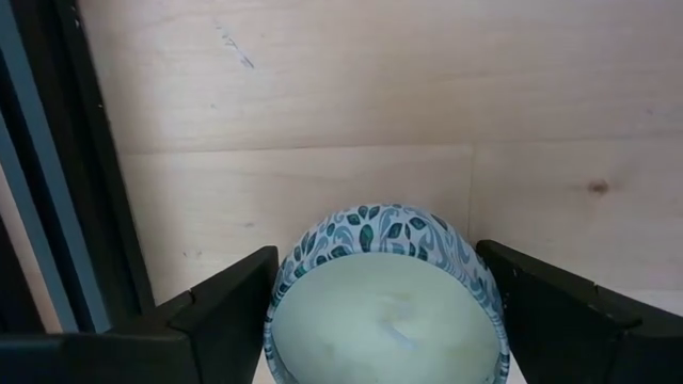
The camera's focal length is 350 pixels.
What lateral correction lines the TCP up with the leaf-patterned candle bowl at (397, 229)?
Answer:
0.002 m right
Give the distance from the end effector fingertips to the small round white candle.
Answer:
0.026 m
